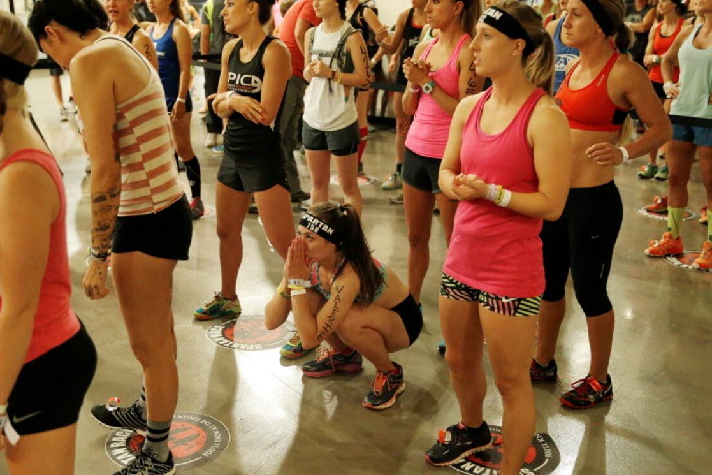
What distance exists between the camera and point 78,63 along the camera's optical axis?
2193 millimetres

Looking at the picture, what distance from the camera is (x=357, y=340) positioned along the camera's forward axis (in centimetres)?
316

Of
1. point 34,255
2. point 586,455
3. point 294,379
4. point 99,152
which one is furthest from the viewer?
point 294,379

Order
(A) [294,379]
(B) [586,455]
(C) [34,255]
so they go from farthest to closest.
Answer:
1. (A) [294,379]
2. (B) [586,455]
3. (C) [34,255]

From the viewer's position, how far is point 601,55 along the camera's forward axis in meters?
3.01

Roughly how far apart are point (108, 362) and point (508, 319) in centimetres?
198

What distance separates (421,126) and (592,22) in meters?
0.89

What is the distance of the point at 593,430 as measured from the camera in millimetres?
3087

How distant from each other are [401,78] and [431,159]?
3.54 m

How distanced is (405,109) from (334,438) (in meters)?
1.55

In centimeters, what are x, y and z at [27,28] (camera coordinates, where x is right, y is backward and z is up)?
(-75, -178, 48)

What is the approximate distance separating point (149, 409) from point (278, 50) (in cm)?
176

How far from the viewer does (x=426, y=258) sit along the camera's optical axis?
3.86 metres

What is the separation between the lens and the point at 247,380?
3409 mm

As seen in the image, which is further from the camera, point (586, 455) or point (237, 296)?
point (237, 296)

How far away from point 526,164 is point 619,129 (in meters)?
1.00

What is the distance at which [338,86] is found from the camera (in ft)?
14.8

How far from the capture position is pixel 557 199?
7.36ft

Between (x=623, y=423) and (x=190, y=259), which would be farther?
(x=190, y=259)

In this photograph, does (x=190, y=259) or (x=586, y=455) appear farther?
(x=190, y=259)

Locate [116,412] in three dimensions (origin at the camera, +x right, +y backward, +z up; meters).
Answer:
(-0.92, -3.00, -0.67)

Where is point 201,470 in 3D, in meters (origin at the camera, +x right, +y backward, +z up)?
(-0.55, -2.76, -0.82)

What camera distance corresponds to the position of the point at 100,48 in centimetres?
221
